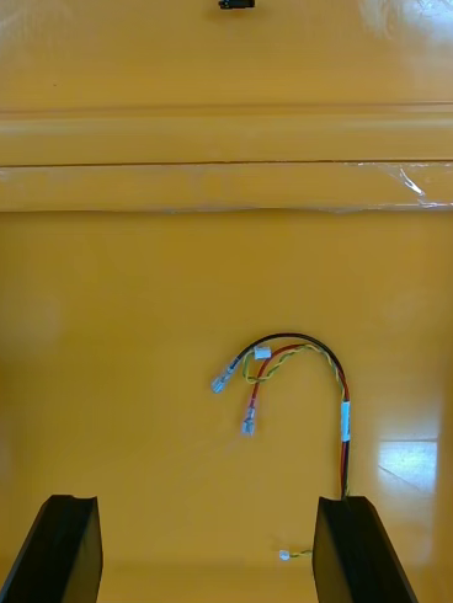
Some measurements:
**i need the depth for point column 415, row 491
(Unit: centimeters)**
29.0

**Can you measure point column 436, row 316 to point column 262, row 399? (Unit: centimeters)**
10.0

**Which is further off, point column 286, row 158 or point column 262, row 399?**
point column 262, row 399

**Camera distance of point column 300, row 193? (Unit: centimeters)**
16.3

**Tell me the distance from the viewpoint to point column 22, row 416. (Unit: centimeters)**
27.1

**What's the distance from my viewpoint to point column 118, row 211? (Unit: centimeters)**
16.6

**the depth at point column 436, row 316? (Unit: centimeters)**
25.1

